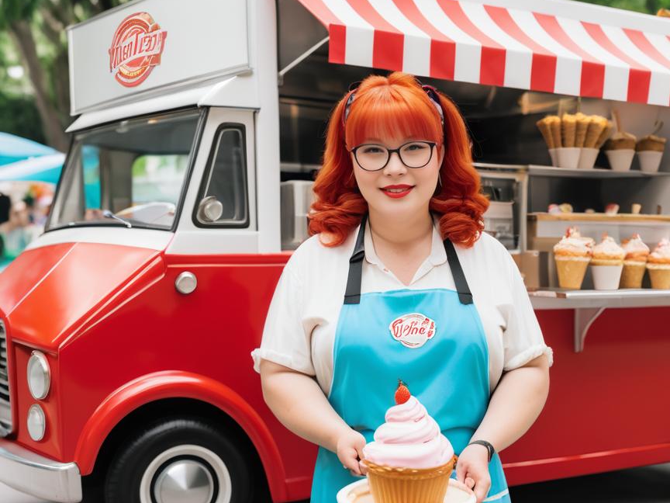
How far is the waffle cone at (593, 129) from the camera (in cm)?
612.9
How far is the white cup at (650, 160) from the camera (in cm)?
641.8
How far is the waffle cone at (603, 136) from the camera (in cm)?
625.4
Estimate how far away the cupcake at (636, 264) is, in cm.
590.6
